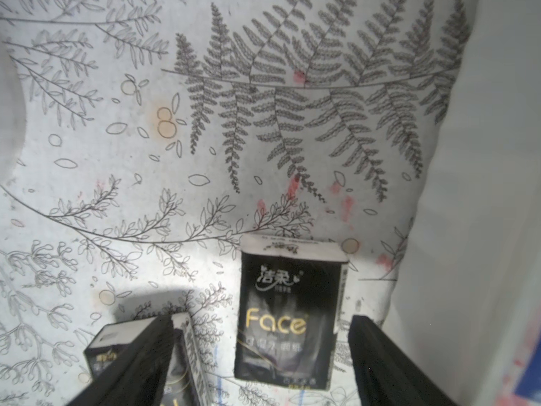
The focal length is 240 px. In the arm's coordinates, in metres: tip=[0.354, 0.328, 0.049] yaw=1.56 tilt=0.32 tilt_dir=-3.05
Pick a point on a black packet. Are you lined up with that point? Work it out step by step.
Black packet: pixel (294, 273)
Going straight down, the gripper lands at: (263, 313)
Offset right in the image ≈ 0.014 m
Offset up in the image ≈ 0.018 m
Image right, in the arm's axes = (cos(yaw), sin(yaw)) = (cos(1.56), sin(1.56)) = (0.011, 1.000)
Image up, in the arm's axes = (-sin(yaw), cos(yaw)) = (-1.000, 0.011)
Move = offset right × image right + offset up × image up = 0.014 × (0.011, 1.000) + 0.018 × (-1.000, 0.011) = (-0.018, 0.014) m
Goal = tip + move = (0.354, 0.328) + (-0.018, 0.014) = (0.336, 0.342) m
Length of the move = √((-0.018)² + 0.014²) = 0.023 m
Lined up (within 0.02 m)? 0.023 ≥ 0.02, so no
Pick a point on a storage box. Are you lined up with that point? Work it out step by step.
Storage box: pixel (187, 391)
Going straight down, the gripper lands at: (263, 313)
Offset right in the image ≈ -0.037 m
Offset up in the image ≈ -0.043 m
Image right, in the arm's axes = (cos(yaw), sin(yaw)) = (cos(1.56), sin(1.56)) = (0.011, 1.000)
Image up, in the arm's axes = (-sin(yaw), cos(yaw)) = (-1.000, 0.011)
Move = offset right × image right + offset up × image up = -0.037 × (0.011, 1.000) + (-0.043) × (-1.000, 0.011) = (0.043, -0.037) m
Goal = tip + move = (0.354, 0.328) + (0.043, -0.037) = (0.397, 0.291) m
Length of the move = √(0.043² + (-0.037)²) = 0.057 m
Lined up (within 0.02 m)? 0.057 ≥ 0.02, so no
